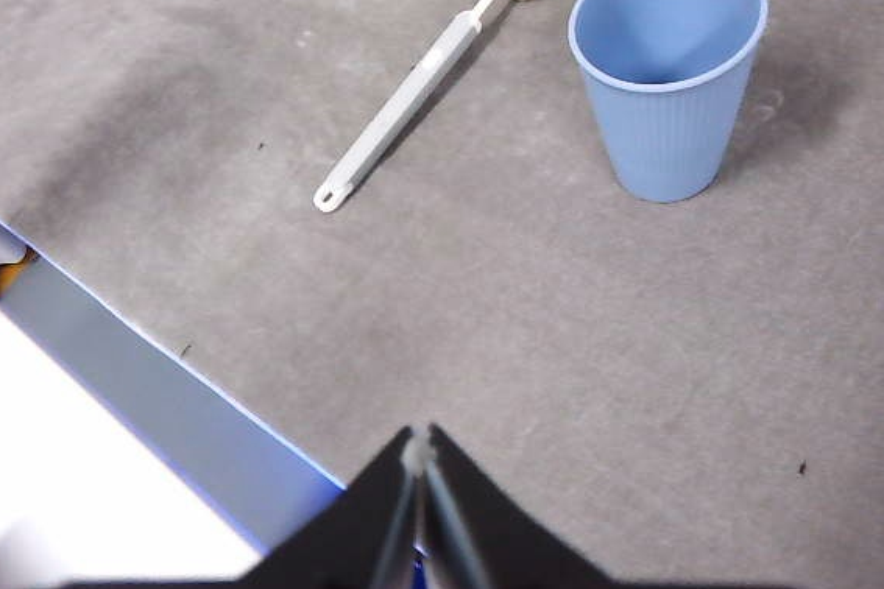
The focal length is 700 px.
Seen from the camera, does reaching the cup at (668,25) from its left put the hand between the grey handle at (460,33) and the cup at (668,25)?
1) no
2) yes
2

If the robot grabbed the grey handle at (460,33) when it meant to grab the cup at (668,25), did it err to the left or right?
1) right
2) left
2

